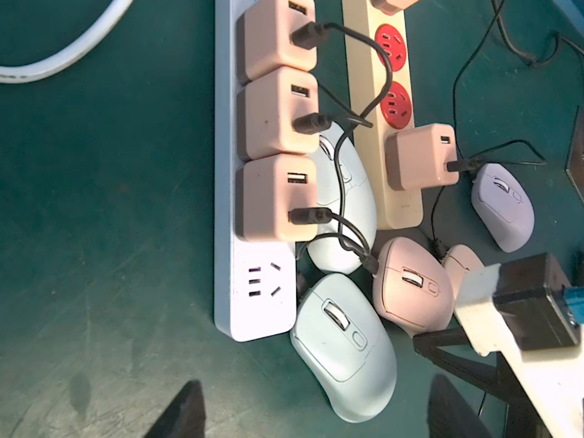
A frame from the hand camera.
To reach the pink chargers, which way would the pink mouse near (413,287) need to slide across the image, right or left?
left
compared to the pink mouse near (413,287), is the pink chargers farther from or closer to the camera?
closer
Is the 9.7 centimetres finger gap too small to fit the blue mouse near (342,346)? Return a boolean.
false
